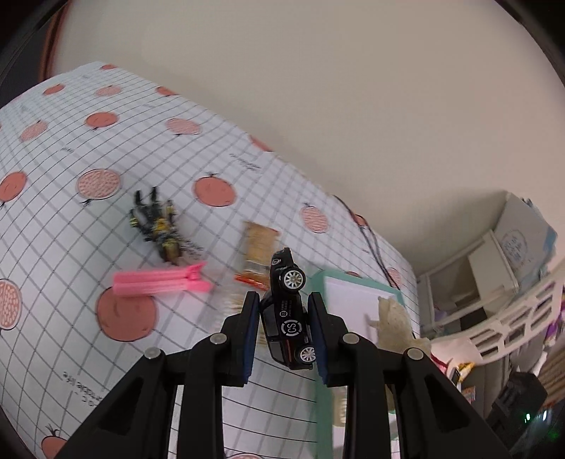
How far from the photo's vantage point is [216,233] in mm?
280

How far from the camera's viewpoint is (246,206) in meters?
0.333

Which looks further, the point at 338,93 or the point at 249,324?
the point at 338,93

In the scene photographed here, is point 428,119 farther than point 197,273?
Yes

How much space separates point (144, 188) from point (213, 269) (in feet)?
0.492

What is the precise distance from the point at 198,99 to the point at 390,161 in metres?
0.498

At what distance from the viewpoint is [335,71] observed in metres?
0.336

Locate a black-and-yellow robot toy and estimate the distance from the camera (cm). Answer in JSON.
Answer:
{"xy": [159, 226], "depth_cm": 20.8}

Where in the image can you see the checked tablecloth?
(71, 148)

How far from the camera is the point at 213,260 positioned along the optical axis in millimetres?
258

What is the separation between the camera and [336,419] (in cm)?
21.4

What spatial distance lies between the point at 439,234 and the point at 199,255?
0.630m

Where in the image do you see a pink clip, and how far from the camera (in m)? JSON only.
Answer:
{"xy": [161, 282], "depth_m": 0.188}

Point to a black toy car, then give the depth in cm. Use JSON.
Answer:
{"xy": [288, 311], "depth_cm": 11.0}

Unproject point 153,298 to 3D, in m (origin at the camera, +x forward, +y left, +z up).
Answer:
(0.194, 0.134, -0.058)

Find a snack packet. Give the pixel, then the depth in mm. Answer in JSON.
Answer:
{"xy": [257, 255], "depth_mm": 263}

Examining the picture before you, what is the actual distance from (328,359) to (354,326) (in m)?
0.285

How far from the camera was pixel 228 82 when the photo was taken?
0.400 metres

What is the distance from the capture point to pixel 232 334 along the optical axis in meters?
0.082

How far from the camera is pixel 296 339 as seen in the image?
10.8 centimetres

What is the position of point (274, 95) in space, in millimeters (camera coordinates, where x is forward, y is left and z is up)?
(406, 16, 331)

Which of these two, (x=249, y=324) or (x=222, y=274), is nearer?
(x=249, y=324)
